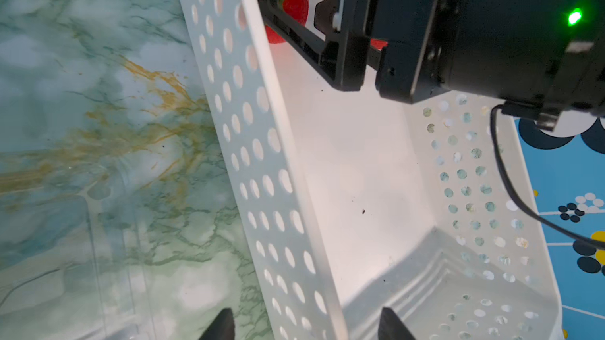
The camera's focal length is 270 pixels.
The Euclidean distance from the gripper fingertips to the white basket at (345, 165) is 13 cm.
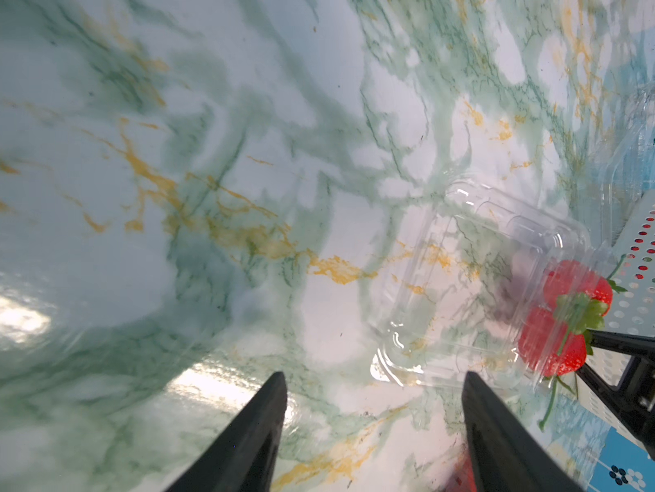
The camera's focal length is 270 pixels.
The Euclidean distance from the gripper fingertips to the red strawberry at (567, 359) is 21 cm.
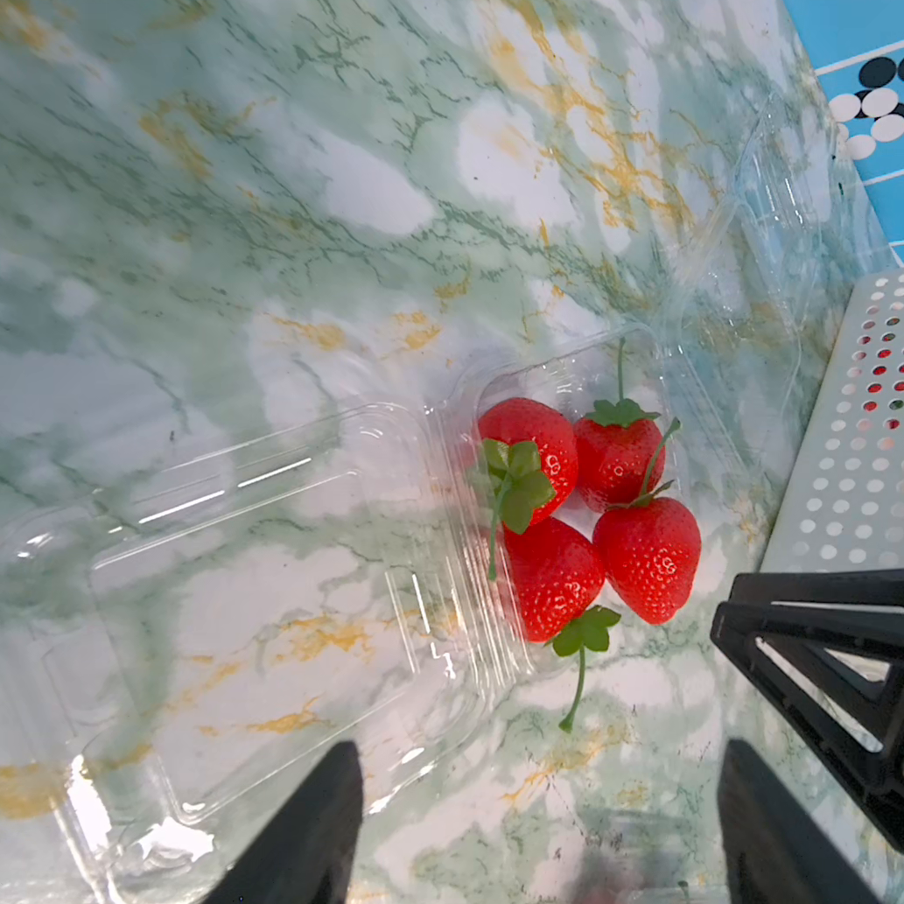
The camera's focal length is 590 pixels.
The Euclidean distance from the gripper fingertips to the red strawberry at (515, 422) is 11 cm.
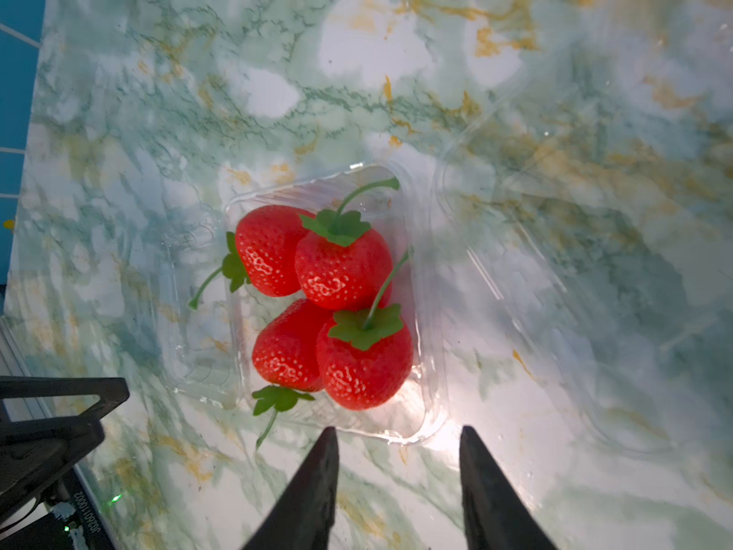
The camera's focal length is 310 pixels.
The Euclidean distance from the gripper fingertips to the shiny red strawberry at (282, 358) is 6 cm.
